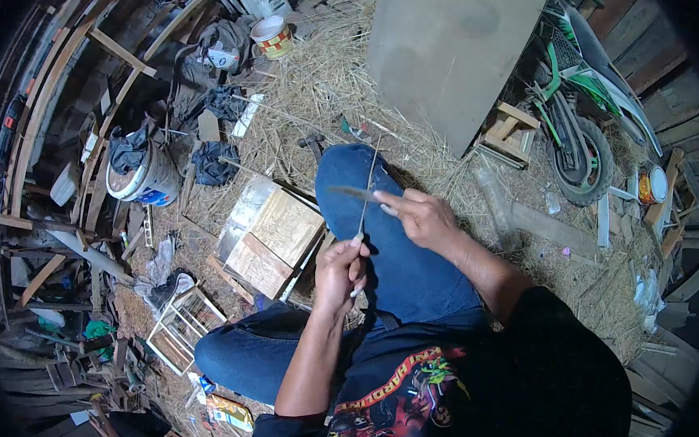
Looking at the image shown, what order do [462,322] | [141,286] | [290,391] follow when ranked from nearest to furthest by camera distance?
[290,391] → [462,322] → [141,286]

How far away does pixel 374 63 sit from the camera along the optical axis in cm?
80.9

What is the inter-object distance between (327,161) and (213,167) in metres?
0.77

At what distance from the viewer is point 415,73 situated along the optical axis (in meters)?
0.74

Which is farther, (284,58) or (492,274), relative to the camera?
(284,58)

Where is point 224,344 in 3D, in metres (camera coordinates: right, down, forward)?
(-0.262, 0.263, 0.426)

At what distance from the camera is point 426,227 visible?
14.68 inches

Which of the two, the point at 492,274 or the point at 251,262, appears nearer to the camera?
the point at 492,274

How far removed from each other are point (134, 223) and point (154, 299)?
498 millimetres

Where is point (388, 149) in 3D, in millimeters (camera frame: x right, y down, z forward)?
(152, -268, 932)

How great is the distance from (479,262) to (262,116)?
1000 mm

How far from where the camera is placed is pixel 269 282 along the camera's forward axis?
0.69 meters

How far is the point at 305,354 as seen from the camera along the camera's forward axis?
0.35m

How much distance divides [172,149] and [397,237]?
3.934 feet

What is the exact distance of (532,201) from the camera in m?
0.82

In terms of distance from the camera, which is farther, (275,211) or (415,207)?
(275,211)

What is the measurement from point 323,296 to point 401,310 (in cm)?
16.5

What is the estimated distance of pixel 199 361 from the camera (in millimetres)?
420

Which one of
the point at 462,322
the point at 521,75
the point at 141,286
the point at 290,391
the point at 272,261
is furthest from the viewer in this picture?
the point at 141,286

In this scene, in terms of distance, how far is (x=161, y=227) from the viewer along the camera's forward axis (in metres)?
1.04

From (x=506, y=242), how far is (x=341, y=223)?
0.71 metres

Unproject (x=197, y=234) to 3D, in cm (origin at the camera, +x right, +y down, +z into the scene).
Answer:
(-69.1, 7.0, 97.8)

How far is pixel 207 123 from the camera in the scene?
102.2cm
